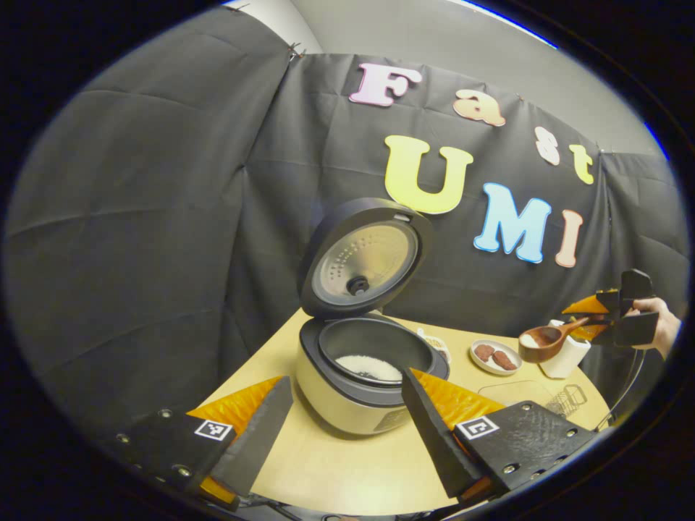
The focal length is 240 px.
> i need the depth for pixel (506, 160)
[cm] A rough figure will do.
78 centimetres, roughly.
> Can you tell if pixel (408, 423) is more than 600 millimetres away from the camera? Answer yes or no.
No
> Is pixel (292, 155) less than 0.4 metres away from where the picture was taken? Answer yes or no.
No
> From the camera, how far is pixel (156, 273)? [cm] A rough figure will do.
56 centimetres, roughly.
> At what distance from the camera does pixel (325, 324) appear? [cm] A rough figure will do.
Around 46 centimetres.
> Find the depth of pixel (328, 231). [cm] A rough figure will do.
That's 34 centimetres.
